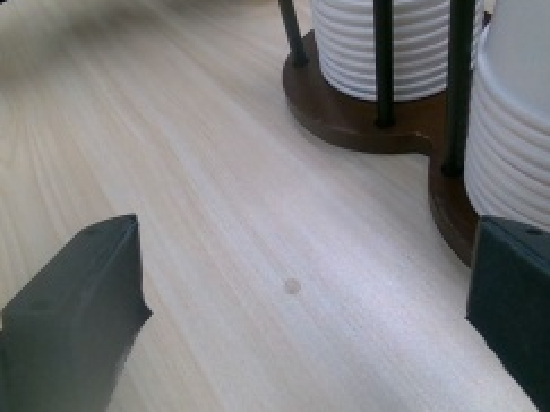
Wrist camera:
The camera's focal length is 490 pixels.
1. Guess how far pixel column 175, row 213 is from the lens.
21.7 cm.
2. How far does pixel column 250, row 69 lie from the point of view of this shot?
27.7 cm.
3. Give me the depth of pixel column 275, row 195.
21.1 cm.
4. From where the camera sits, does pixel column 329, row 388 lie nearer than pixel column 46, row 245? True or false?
True.
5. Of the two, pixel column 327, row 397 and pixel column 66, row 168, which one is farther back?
Pixel column 66, row 168.
